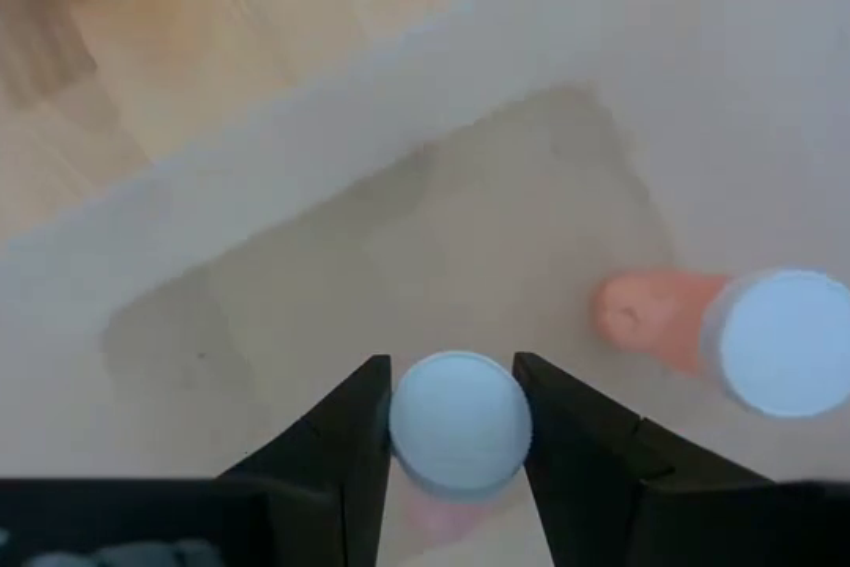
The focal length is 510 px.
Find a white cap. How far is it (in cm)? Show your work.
Position in the image: (784, 339)
Edges: (786, 271), (786, 416)
Span in pixels = 416 - 271 = 145 px
Real span: about 2.6 cm
Distance from the camera = focal length * real span / span in pixels = 510 * 2.6 / 145 = 9.1 cm
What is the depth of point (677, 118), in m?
0.150
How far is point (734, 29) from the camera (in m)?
0.148
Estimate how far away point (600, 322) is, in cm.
14.8
